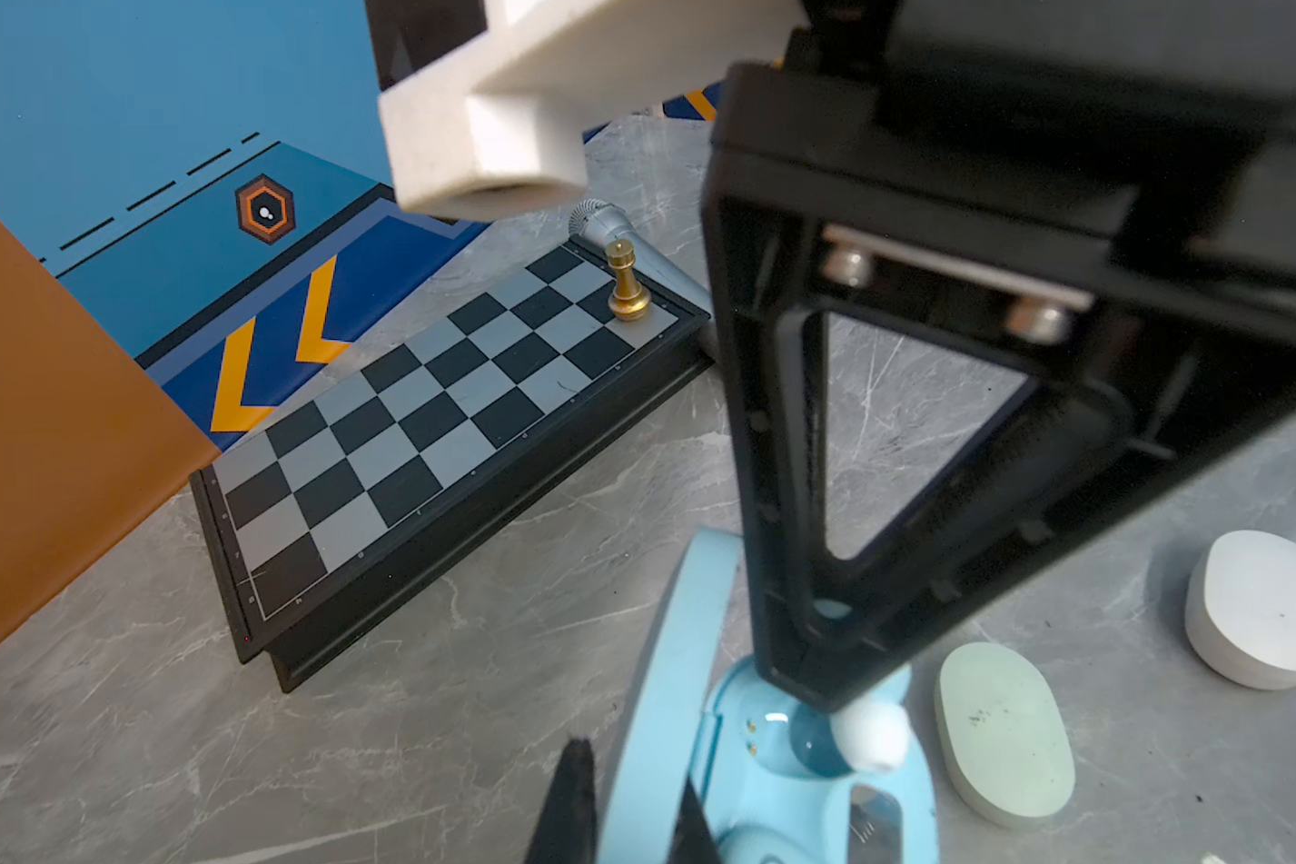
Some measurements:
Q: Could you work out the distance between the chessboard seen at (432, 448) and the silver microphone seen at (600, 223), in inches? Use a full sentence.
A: A string stretched from the chessboard to the silver microphone would measure 8.7 inches.
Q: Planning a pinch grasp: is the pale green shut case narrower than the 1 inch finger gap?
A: no
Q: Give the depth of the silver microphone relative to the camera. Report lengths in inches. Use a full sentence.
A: The distance from the camera to the silver microphone is 19.1 inches.
